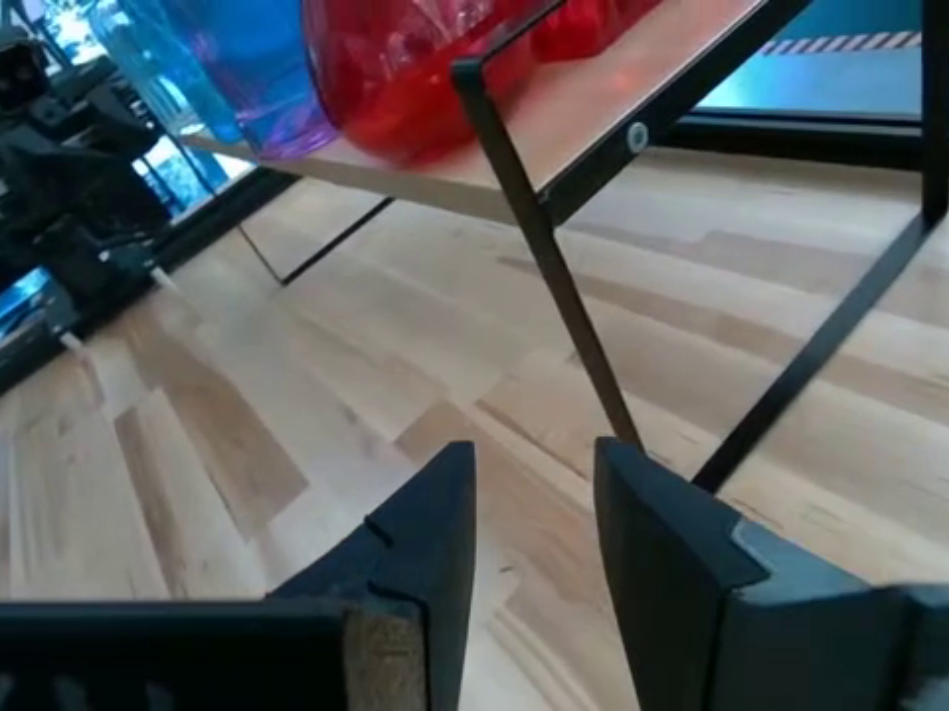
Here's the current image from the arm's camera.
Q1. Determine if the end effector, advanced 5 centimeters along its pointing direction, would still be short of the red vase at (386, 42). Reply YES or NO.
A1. YES.

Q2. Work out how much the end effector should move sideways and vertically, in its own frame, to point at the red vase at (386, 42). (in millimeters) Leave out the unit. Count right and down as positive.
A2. -37, -77

